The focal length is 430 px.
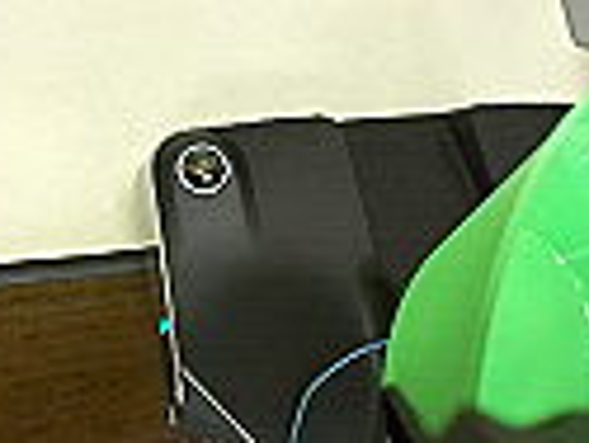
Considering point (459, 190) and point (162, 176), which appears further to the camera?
point (459, 190)

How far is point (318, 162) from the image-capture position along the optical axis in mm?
502

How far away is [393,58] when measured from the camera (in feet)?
2.671

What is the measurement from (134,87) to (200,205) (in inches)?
14.94

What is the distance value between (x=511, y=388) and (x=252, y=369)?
297 millimetres

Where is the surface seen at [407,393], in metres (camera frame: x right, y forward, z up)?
(0.037, 0.138, -0.057)

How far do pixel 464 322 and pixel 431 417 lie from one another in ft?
0.096

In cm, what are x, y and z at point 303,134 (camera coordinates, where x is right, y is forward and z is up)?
(1.2, 51.1, 10.4)

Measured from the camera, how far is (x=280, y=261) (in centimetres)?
45.9

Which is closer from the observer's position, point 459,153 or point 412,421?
point 412,421

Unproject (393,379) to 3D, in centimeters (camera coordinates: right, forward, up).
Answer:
(3.6, 15.2, -5.7)

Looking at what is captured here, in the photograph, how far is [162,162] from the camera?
0.466m

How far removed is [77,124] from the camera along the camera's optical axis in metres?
0.684

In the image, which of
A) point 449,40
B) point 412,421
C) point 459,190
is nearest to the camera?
point 412,421

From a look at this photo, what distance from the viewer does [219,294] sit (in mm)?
441

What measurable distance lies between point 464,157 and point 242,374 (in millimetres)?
411

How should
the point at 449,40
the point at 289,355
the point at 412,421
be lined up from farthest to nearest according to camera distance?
the point at 449,40 → the point at 289,355 → the point at 412,421

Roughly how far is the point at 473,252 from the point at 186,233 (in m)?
0.363

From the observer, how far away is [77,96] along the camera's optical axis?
0.710 meters

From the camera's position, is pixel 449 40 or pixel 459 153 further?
pixel 449 40

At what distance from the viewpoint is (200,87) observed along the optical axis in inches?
31.35

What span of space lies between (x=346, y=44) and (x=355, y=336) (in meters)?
0.607

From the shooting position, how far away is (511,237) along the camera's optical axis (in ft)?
0.378
